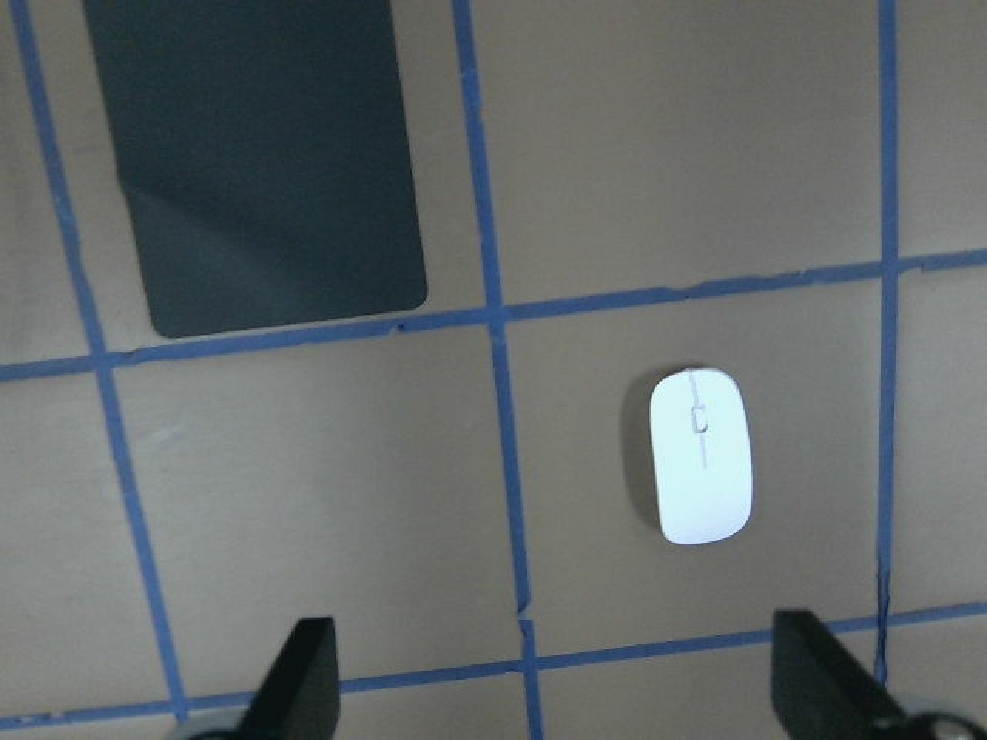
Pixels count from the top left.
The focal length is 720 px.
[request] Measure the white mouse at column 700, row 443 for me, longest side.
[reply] About 11.1 cm, I think.
